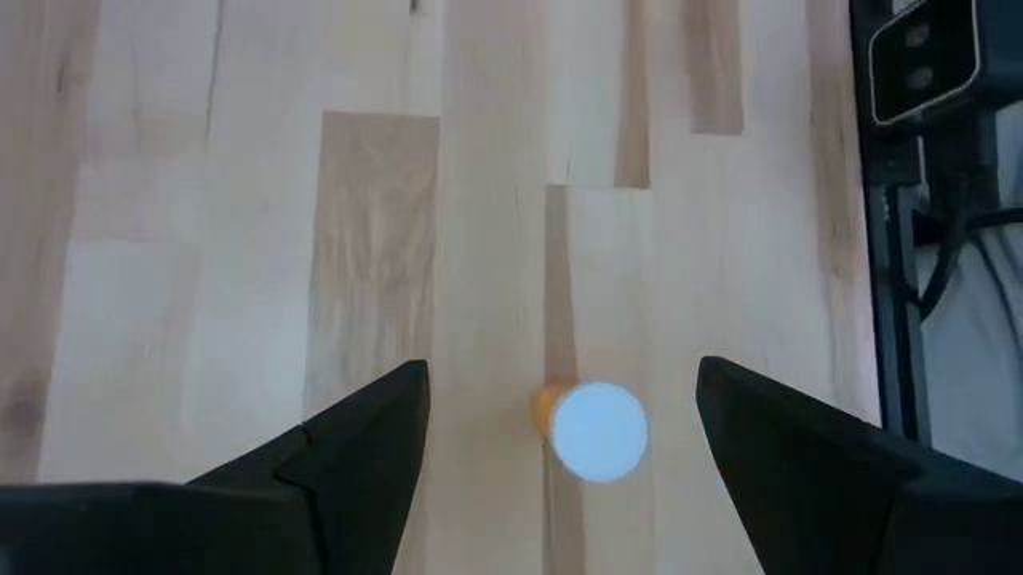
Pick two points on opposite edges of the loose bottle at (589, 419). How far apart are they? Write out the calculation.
Actual span ≈ 2.6 cm
Edge pixels: (589, 382), (589, 481)
Span in pixels = 481 - 382 = 99 px
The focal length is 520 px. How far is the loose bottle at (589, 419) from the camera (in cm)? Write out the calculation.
Distance = focal length × actual span / span in pixels = 520 × 2.6 / 99 = 13.7 cm
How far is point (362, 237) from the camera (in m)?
0.20
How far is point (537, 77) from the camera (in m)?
0.22
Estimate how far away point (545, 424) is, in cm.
18.1
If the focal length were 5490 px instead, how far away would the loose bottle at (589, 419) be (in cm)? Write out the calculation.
Distance = focal length × actual span / span in pixels = 5490 × 2.6 / 99 = 144.2 cm
